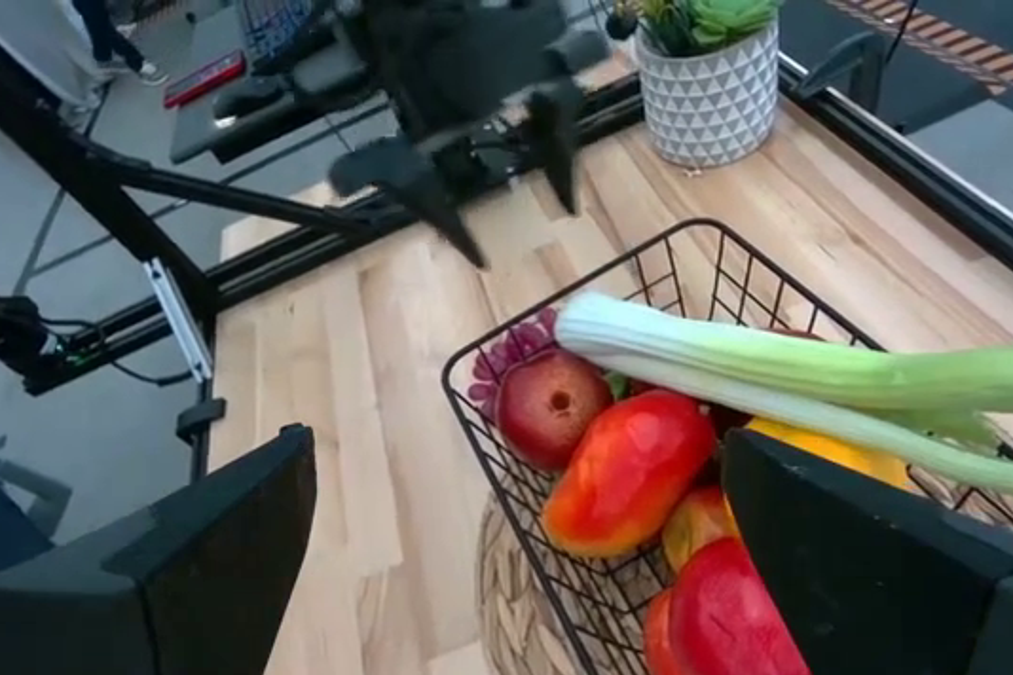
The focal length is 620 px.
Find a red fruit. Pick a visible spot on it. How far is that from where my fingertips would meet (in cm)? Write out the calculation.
Where the fingertips would meet: pixel (532, 449), depth ≈ 10.9 cm
Red fruit: pixel (554, 397), depth ≈ 39.4 cm
Forward = object depth − fingertip depth = 39.4 − 10.9 = 28.5 cm
Right of the fingertips ≈ 4.2 cm
Down from the fingertips ≈ 1.5 cm
Total distance = √(forward² + right² + down²) = √(28.5² + 4.2² + 1.5²) = 28.8 cm
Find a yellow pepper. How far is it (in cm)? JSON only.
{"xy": [883, 463], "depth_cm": 26.4}
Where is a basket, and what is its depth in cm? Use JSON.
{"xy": [697, 273], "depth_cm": 57.5}
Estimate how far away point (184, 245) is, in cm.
80.6
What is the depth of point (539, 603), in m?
0.438
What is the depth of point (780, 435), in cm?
29.3
